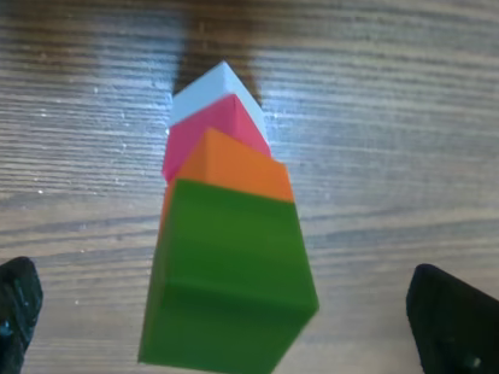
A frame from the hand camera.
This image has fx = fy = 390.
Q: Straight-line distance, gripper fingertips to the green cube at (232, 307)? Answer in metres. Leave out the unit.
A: 0.031
